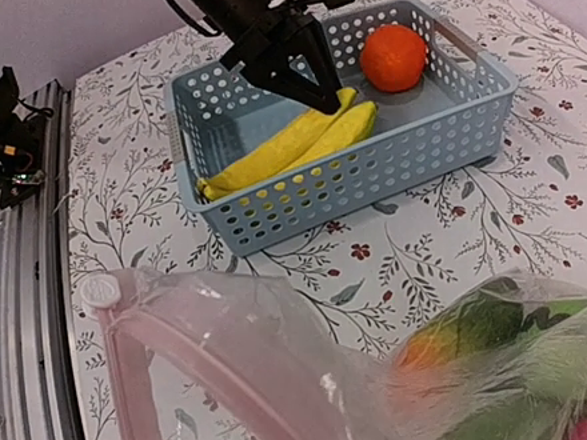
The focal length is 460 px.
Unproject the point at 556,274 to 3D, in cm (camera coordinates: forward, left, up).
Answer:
(31.8, -21.0, -4.2)

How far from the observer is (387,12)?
474 millimetres

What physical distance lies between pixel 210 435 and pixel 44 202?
38.1 centimetres

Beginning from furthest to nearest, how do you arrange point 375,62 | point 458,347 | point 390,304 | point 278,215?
1. point 375,62
2. point 278,215
3. point 390,304
4. point 458,347

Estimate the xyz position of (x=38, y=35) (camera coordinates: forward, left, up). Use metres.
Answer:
(0.682, 0.459, 0.329)

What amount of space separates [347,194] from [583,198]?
8.59 inches

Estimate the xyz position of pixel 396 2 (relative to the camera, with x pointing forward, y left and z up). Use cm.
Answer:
(46.7, -11.1, 24.9)

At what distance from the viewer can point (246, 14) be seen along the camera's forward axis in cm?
35.1

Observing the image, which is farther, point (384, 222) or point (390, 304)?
point (384, 222)

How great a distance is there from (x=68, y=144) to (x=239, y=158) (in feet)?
0.966

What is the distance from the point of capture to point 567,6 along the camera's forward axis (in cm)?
51.3

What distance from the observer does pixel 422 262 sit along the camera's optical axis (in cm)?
35.5

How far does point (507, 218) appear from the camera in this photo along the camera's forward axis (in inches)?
14.23

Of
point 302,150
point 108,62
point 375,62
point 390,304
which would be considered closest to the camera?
point 390,304

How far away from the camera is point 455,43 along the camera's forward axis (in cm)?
40.6

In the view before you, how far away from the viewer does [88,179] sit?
0.529m

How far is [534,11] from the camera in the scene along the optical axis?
559mm

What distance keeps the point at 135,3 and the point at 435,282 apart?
2.285 ft

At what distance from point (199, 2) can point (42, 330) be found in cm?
34.3

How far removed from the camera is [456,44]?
0.404 metres

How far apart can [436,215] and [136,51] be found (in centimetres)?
59.6

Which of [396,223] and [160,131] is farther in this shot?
[160,131]

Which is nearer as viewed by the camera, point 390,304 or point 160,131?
point 390,304
